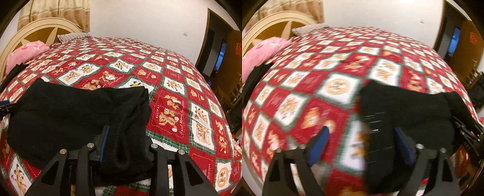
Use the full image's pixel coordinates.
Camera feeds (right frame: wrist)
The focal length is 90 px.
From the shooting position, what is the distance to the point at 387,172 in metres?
0.086

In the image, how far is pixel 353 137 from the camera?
137 mm

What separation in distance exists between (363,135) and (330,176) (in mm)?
86

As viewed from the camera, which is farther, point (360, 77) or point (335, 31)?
point (335, 31)

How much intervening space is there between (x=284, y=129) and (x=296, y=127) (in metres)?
0.030

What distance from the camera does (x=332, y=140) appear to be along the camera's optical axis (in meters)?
0.132

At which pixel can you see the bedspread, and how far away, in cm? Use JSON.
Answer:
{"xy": [317, 68], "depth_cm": 26.3}

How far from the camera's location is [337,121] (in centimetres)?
15.1

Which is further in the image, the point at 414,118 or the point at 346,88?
the point at 346,88

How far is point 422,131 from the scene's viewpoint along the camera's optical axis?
12.3 cm

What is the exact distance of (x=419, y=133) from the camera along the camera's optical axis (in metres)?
0.122

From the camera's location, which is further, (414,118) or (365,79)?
(365,79)

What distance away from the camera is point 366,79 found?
0.736 ft

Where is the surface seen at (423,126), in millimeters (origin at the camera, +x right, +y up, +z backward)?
(110, -41, -128)

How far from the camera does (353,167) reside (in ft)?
0.359

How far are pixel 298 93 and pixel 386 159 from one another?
226 millimetres

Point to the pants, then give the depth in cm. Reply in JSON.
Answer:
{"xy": [405, 105], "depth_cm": 14.2}

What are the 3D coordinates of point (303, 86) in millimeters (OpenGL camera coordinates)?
(-149, 44, -207)

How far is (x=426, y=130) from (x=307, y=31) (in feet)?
4.752
